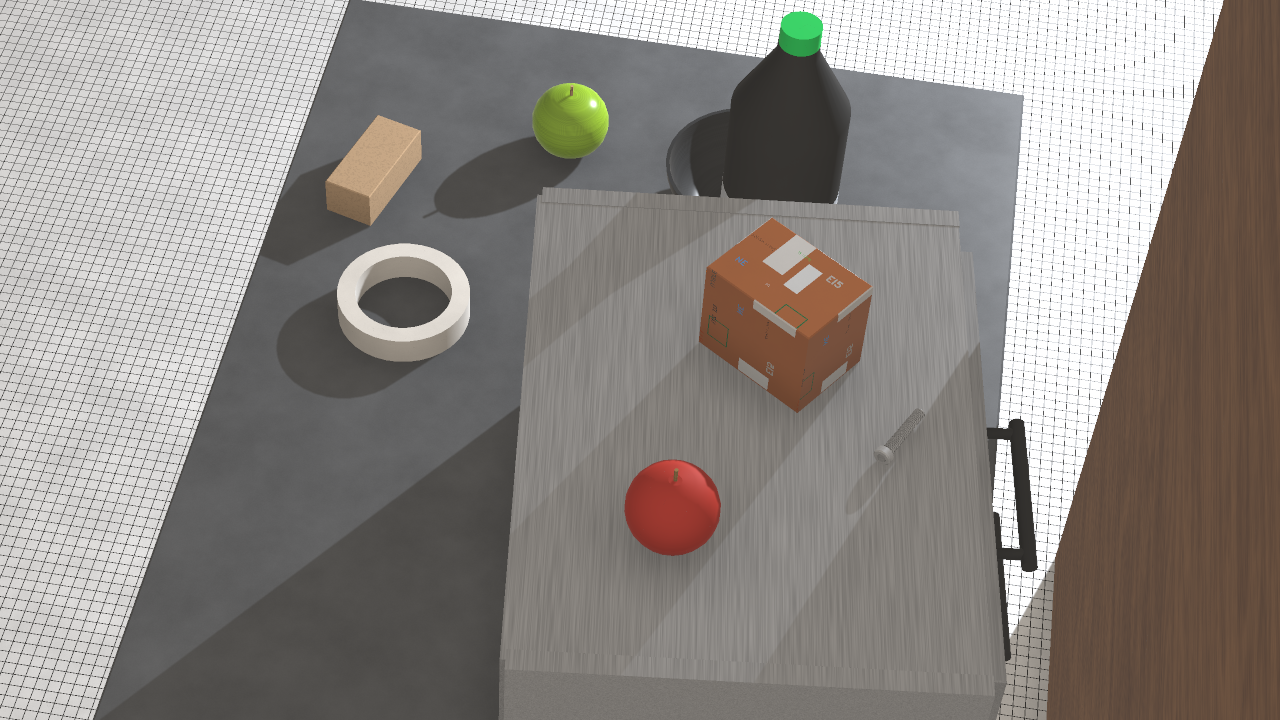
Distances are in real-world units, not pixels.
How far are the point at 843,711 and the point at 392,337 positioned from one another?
0.566 meters

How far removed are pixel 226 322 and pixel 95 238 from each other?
20.8 cm

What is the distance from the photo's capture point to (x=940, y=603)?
4.976 feet

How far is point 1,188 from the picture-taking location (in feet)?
9.622

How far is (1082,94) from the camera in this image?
3.139 metres

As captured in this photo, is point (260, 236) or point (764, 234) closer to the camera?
point (764, 234)

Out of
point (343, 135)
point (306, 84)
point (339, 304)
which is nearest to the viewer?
point (339, 304)

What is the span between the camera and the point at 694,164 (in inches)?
80.67

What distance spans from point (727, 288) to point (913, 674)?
0.280 metres

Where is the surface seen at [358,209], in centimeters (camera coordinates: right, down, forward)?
(-22.9, -12.3, 200.2)

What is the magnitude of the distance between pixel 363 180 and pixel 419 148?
2.92 inches

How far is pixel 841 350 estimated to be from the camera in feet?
5.271

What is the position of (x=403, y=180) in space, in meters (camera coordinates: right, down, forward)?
(-0.197, -0.149, 2.043)

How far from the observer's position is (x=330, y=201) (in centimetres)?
201.1

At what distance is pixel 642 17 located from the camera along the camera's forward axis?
125.68 inches

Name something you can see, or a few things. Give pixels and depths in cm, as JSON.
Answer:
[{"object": "bolt", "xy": [898, 437], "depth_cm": 158.9}, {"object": "box", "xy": [373, 170], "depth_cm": 200.5}]

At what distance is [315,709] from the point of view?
5.600ft

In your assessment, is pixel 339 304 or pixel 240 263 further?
pixel 240 263
